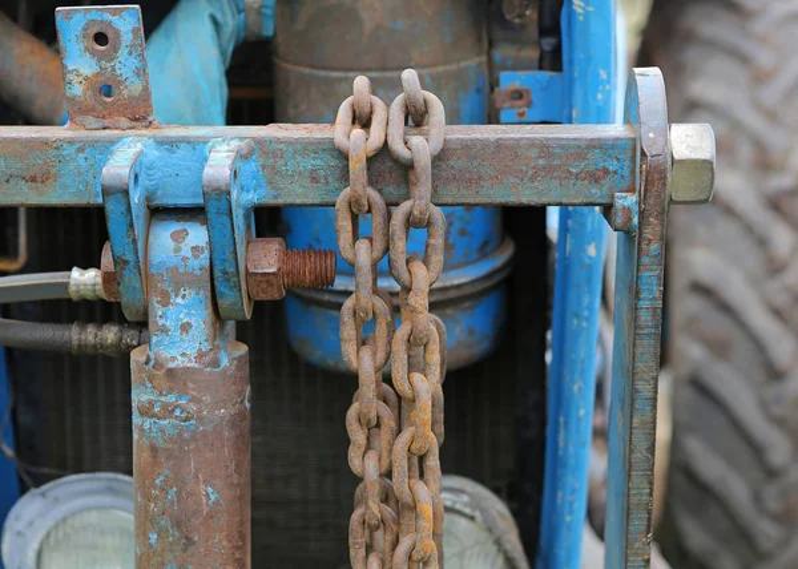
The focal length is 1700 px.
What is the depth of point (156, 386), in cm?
81.4
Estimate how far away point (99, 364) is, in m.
1.21
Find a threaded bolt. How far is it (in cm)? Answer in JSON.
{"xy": [309, 269], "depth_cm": 83.6}
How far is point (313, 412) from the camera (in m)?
1.23
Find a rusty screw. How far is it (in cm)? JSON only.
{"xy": [285, 269], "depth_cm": 83.6}
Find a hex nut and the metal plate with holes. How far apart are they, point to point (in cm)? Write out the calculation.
Hex nut: pixel (692, 162), depth ≈ 82.2 cm
Metal plate with holes: pixel (104, 67), depth ≈ 83.6 cm
Difference across the image ≈ 29.0 cm
Depth difference = 83.6 − 82.2 = 1.4 cm
Straight-line distance = √(difference across the image² + depth difference²) = √(29.0² + 1.4²) = 29.0 cm
